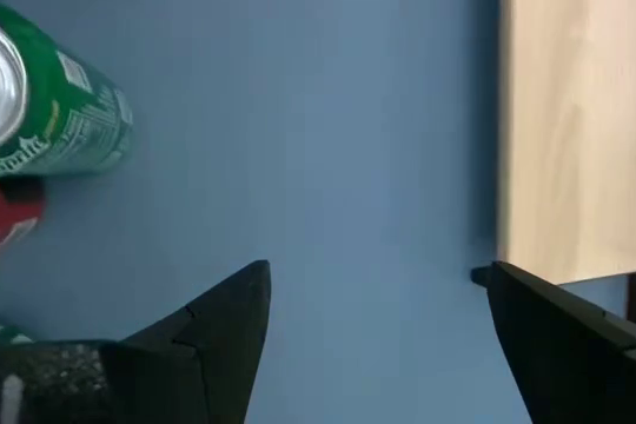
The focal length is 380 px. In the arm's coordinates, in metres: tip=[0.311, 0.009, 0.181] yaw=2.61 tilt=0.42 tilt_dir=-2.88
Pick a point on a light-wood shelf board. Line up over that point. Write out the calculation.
Light-wood shelf board: pixel (589, 134)
Where the gripper would land: (288, 224)
Gap right in the picture ≈ 0.240 m
Gap up in the picture ≈ 0.071 m
Picture right, in the arm's axes = (cos(yaw), sin(yaw)) = (cos(2.61), sin(2.61)) = (-0.862, 0.507)
Picture up, in the arm's axes = (-sin(yaw), cos(yaw)) = (-0.507, -0.862)
Move = gap right × picture right + gap up × picture up = 0.240 × (-0.862, 0.507) + 0.071 × (-0.507, -0.862) = (-0.243, 0.060) m
Target = tip + move = (0.311, 0.009) + (-0.243, 0.060) = (0.068, 0.069) m
Length of the move = √((-0.243)² + 0.060²) = 0.250 m
Lined up before the move (within 0.02 m)? 0.250 ≥ 0.02, so no
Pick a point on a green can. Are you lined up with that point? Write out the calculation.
Green can: pixel (53, 124)
Where the gripper would land: (288, 224)
Gap right in the picture ≈ -0.104 m
Gap up in the picture ≈ 0.050 m
Picture right, in the arm's axes = (cos(yaw), sin(yaw)) = (cos(2.61), sin(2.61)) = (-0.862, 0.507)
Picture up, in the arm's axes = (-sin(yaw), cos(yaw)) = (-0.507, -0.862)
Move = gap right × picture right + gap up × picture up = -0.104 × (-0.862, 0.507) + 0.050 × (-0.507, -0.862) = (0.064, -0.096) m
Target = tip + move = (0.311, 0.009) + (0.064, -0.096) = (0.375, -0.087) m
Length of the move = √(0.064² + (-0.096)²) = 0.115 m
Lined up (within 0.02 m)? 0.115 ≥ 0.02, so no
